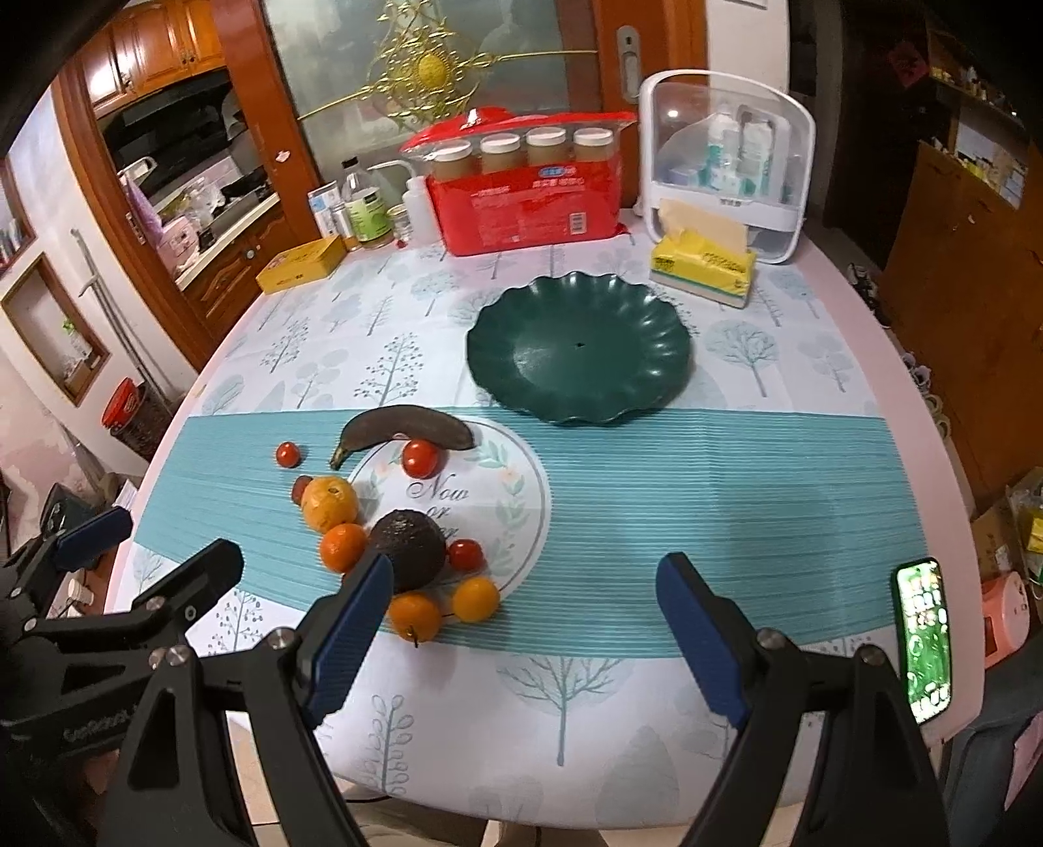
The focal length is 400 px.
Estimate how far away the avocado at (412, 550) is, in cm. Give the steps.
Real size ~ 6.0 cm
Edge pixels: (391, 511), (429, 582)
Size in the image = sqrt((429 - 391)**2 + (582 - 511)**2) = 81 px
Distance from the camera = focal length * real size / size in the image = 400 * 6.0 / 81 = 29.6 cm
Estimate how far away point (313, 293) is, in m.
0.618
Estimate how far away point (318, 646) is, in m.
0.074
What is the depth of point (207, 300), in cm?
110.7
